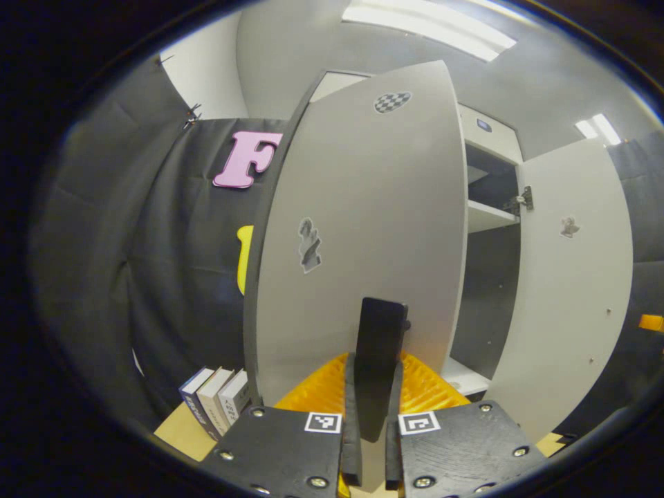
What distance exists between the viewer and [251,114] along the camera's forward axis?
7.116 ft

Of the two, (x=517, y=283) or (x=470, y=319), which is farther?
(x=470, y=319)

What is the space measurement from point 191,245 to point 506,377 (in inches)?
44.61

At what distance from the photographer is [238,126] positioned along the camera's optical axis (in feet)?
2.946

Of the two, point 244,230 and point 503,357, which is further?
point 244,230

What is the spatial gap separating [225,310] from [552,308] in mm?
993

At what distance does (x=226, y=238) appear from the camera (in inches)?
31.50

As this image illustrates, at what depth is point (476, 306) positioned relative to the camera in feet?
1.752

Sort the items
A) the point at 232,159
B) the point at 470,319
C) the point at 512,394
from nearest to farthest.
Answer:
the point at 512,394
the point at 470,319
the point at 232,159

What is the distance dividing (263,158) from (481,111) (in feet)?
2.811

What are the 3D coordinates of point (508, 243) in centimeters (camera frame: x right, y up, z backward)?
(45.2, 2.0, -43.9)

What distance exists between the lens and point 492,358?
1.339ft

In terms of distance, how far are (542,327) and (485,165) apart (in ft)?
1.530

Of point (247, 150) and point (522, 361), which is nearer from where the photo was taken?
point (522, 361)

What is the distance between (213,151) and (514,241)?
1233mm

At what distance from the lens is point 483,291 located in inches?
20.50

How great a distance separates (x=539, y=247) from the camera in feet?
1.045

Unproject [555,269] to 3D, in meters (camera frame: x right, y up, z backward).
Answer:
(0.453, -0.047, -0.279)

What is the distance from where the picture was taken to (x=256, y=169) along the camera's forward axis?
0.870 meters

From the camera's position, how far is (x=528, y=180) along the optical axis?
0.342 m

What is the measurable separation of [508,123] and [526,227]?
36.6 cm

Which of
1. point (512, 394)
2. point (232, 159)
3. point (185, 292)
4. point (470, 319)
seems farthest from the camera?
point (232, 159)

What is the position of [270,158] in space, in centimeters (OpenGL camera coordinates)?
(-29.0, 45.3, -88.6)
